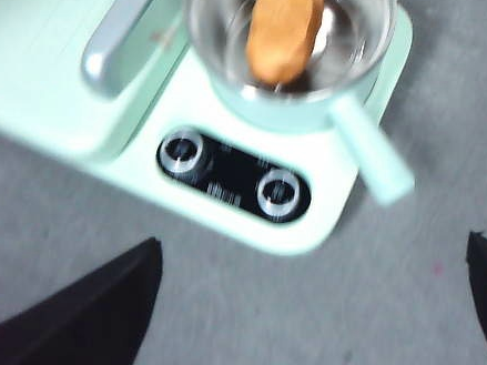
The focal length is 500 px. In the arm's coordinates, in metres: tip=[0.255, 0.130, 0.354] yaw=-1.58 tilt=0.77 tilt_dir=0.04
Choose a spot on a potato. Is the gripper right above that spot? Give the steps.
Potato: pixel (285, 27)
Where the gripper would land: (329, 316)
Gap right in the picture ≈ -0.031 m
Gap up in the picture ≈ 0.190 m
Picture right, in the arm's axes = (cos(yaw), sin(yaw)) = (cos(-1.58), sin(-1.58)) = (-0.009, -1.000)
Picture up, in the arm's axes = (-sin(yaw), cos(yaw)) = (1.000, -0.009)
Move = gap right × picture right + gap up × picture up = -0.031 × (-0.009, -1.000) + 0.190 × (1.000, -0.009) = (0.190, 0.029) m
Target = tip + move = (0.255, 0.130) + (0.190, 0.029) = (0.445, 0.159) m
Length of the move = √(0.190² + 0.029²) = 0.192 m
Lined up (within 0.02 m)? 0.192 ≥ 0.02, so no
